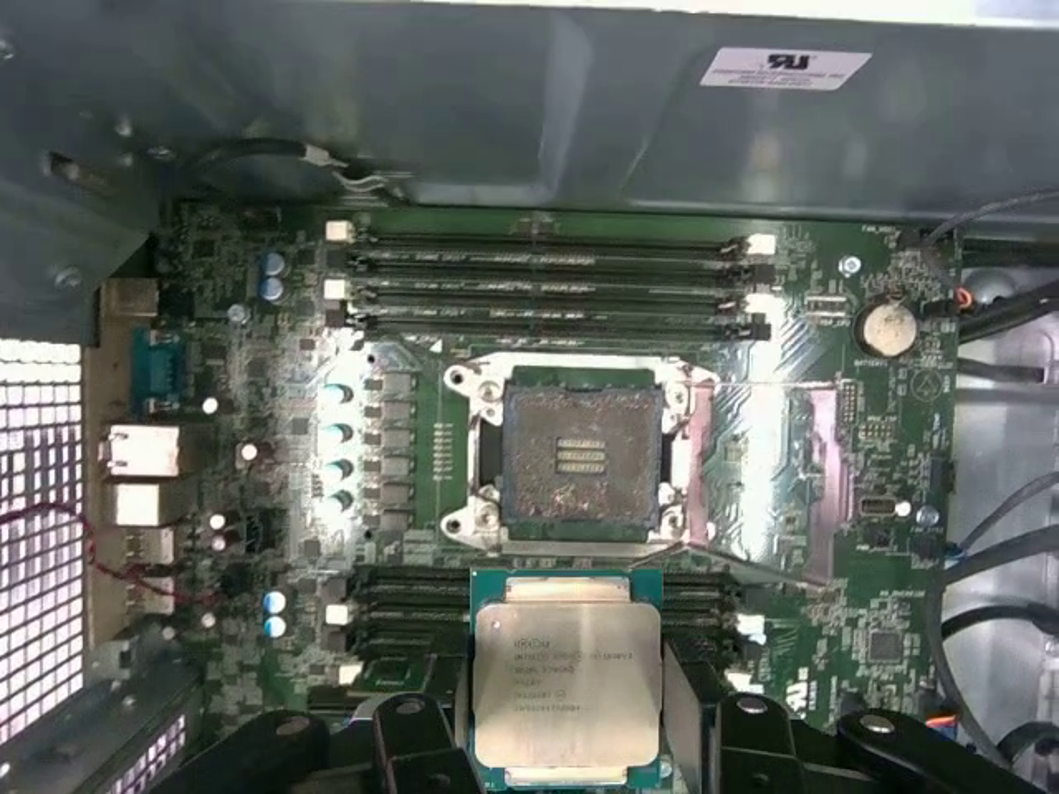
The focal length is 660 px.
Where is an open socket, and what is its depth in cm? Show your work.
Location: (578, 455)
Edges: (469, 452), (702, 457)
Size in the image = √((702 - 469)² + (457 - 452)²) = 233 px
Physical size ≈ 8.7 cm
Depth = focal length · physical size / size in the image = 660 · 8.7 / 233 = 24.6 cm
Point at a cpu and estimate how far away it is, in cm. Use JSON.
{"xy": [566, 679], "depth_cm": 14.4}
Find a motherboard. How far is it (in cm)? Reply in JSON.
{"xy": [250, 298], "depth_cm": 24.5}
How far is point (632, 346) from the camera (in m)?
0.246
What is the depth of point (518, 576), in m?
0.148
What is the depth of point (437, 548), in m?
0.250
